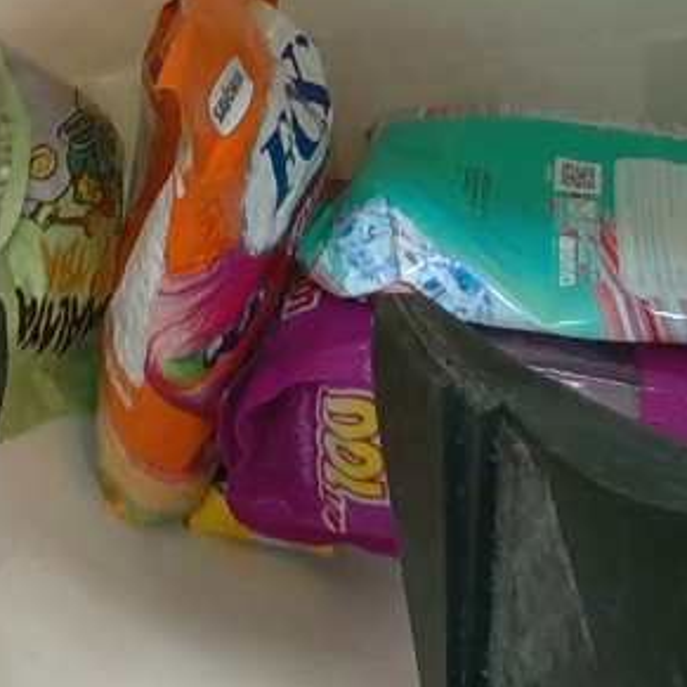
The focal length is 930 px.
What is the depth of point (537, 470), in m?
0.079
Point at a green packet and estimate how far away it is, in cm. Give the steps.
Pixel: (57, 140)
Edges: (59, 81), (59, 414)
Span in the image = 414 - 81 = 333 px
Physical span ≈ 9.3 cm
Distance = focal length * physical span / span in the image = 930 * 9.3 / 333 = 26.0 cm
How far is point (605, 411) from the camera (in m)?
0.094
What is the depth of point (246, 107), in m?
0.209
